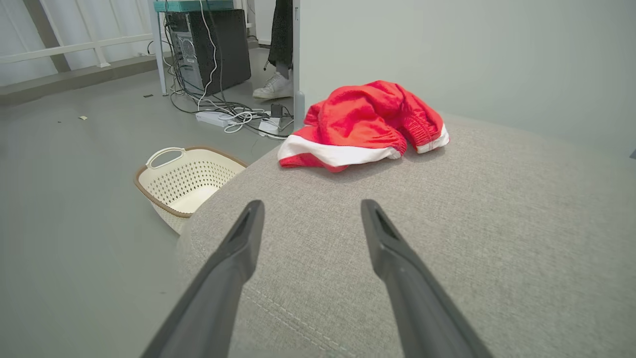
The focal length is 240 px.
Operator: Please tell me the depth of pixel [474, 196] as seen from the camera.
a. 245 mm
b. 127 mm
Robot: a
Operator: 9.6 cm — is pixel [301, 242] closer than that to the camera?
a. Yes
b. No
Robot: b
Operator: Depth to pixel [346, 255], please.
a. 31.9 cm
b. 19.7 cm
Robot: b
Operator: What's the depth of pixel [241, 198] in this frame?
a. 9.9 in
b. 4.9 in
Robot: a
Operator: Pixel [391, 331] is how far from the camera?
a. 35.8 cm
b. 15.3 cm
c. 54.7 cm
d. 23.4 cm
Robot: b
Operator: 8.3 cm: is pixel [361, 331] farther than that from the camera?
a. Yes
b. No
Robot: a
